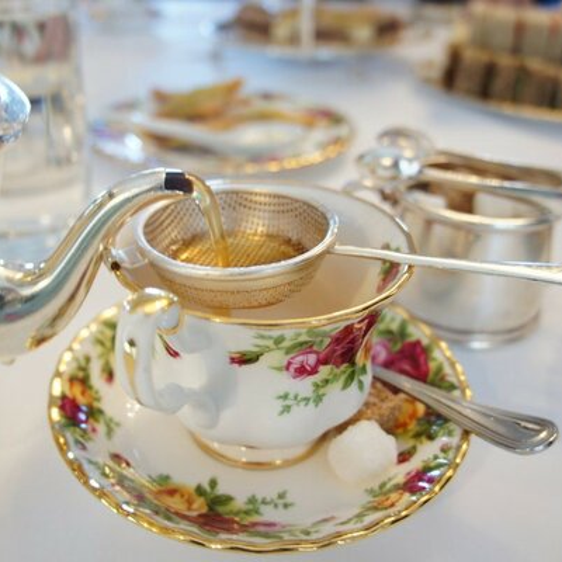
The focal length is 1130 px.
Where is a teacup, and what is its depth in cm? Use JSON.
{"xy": [260, 347], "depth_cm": 34.6}
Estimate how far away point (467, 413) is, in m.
0.373
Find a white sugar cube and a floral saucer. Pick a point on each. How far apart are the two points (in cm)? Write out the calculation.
White sugar cube: pixel (361, 453), depth ≈ 36.2 cm
Floral saucer: pixel (246, 496), depth ≈ 36.2 cm
Offset in the image plane ≈ 3.9 cm
Depth offset = 36.2 - 36.2 = 0.0 cm
Straight-line distance = √(offset in the image plane² + depth offset²) = √(3.9² + 0.0²) = 3.9 cm
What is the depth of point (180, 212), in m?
0.406
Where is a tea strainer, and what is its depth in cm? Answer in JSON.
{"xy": [304, 257], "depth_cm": 36.7}
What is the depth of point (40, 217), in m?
0.549
